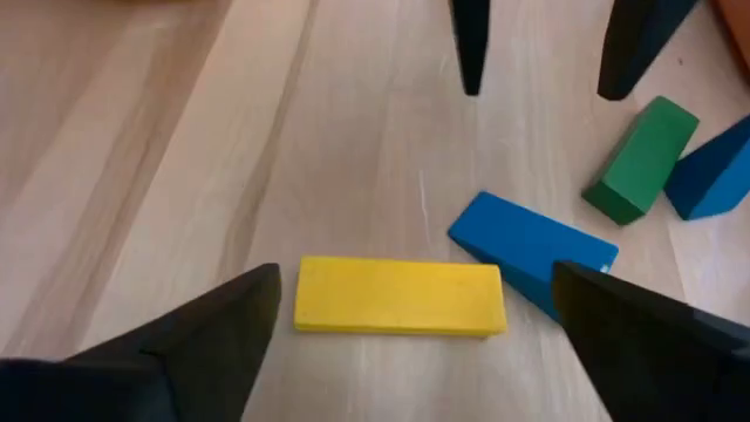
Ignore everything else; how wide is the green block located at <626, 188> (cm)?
approx. 2.5 centimeters
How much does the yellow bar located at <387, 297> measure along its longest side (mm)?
approx. 74 millimeters
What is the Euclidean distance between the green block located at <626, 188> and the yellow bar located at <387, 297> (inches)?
approx. 4.8 inches
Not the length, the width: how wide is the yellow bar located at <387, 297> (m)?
approx. 0.025 meters
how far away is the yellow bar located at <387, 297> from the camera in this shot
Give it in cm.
approx. 13.4 centimeters
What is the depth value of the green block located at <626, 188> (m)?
approx. 0.168 meters
